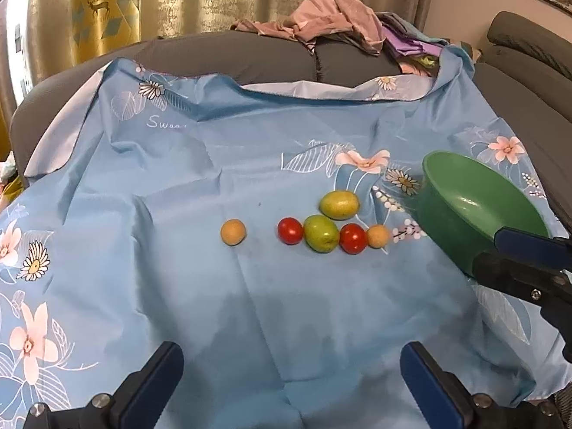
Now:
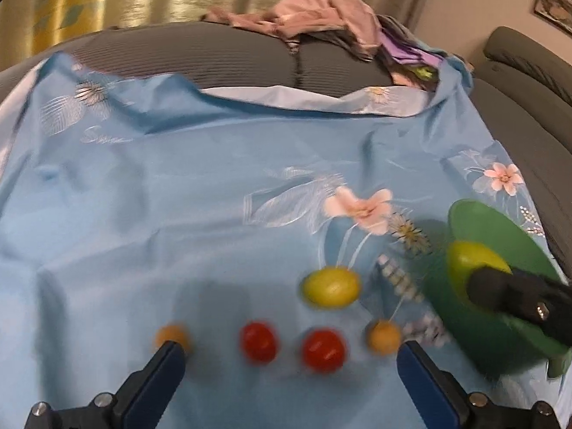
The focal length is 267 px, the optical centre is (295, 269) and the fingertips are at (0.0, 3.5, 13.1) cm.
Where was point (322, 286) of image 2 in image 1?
[334, 202]
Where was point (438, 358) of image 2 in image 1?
[416, 247]
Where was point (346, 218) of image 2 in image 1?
[352, 165]
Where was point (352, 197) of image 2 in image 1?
[360, 157]
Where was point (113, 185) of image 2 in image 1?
[186, 149]
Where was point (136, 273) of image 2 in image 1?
[208, 198]
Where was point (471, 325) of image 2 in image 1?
[441, 228]
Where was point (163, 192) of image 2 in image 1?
[220, 154]
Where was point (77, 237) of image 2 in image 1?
[162, 178]
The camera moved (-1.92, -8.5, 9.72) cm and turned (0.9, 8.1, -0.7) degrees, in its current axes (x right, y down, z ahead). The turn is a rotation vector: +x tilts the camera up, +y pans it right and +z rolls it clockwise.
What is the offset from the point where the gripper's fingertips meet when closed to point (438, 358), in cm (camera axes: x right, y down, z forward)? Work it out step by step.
Same point in image 1: (416, 247)
Lens distortion: too large to triangulate
Depth ≈ 17.3 cm
Right of the camera ≈ 10.8 cm
Down from the camera ≈ 6.8 cm
Offset = (right, down, depth) - fingertips = (10.8, 6.8, 17.3) - (0.0, 3.5, 13.1) = (10.8, 3.3, 4.2) cm
If I closed now, would that point be between the fingertips? no
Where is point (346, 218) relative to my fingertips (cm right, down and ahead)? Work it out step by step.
Same point in image 1: (352, 165)
Lens distortion: too large to triangulate
Depth ≈ 24.4 cm
Right of the camera ≈ 4.9 cm
Down from the camera ≈ -4.7 cm
Offset = (right, down, depth) - fingertips = (4.9, -4.7, 24.4) - (0.0, 3.5, 13.1) = (4.9, -8.2, 11.3) cm
If I closed now, would that point be between the fingertips? no
